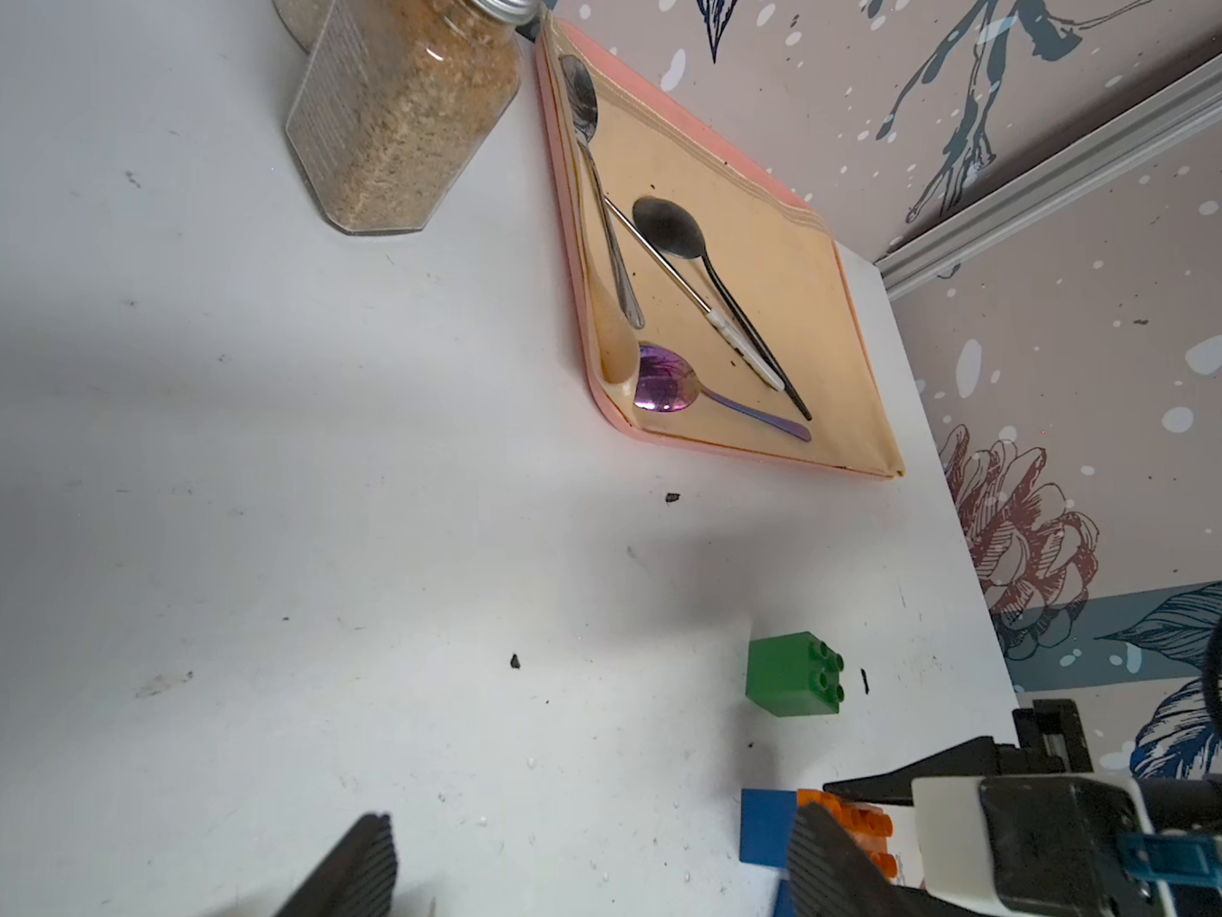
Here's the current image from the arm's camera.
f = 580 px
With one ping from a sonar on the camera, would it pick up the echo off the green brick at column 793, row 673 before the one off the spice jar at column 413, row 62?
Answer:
no
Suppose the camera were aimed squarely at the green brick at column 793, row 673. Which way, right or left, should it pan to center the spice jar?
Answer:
left
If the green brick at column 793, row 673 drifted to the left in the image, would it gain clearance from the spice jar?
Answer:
no
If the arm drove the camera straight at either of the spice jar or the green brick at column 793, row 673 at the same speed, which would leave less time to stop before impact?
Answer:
the spice jar
